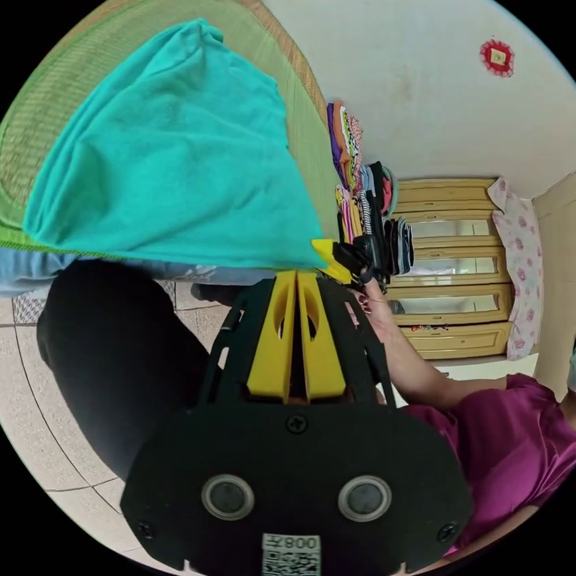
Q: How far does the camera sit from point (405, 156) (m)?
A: 1.906
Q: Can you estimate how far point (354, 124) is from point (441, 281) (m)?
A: 2.410
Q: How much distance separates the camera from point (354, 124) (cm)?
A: 125.7
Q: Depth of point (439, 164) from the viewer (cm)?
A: 185.6
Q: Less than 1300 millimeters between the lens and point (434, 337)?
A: No.
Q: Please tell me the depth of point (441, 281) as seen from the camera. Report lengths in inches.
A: 89.5
